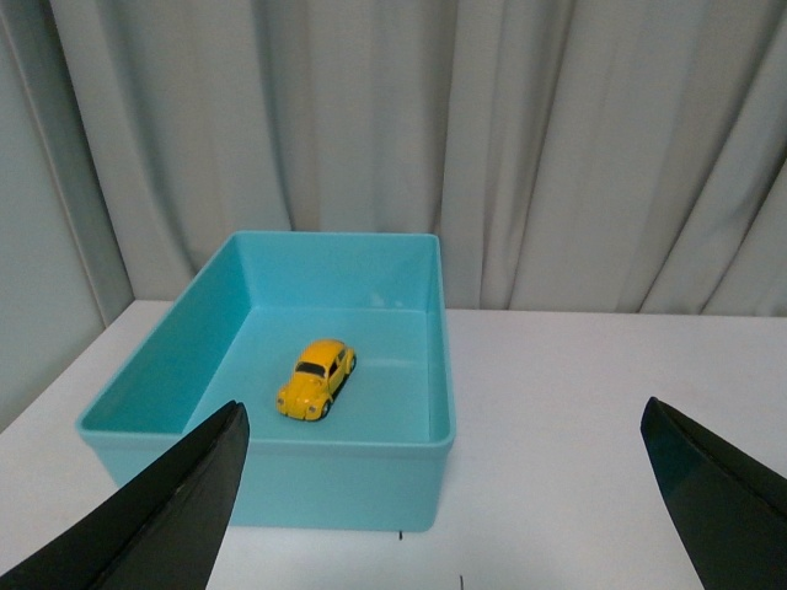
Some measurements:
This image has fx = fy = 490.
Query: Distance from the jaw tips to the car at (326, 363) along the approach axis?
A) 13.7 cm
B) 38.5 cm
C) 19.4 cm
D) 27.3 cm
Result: D
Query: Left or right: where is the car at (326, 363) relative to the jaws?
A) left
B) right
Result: A
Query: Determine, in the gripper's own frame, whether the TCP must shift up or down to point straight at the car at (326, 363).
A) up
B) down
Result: B
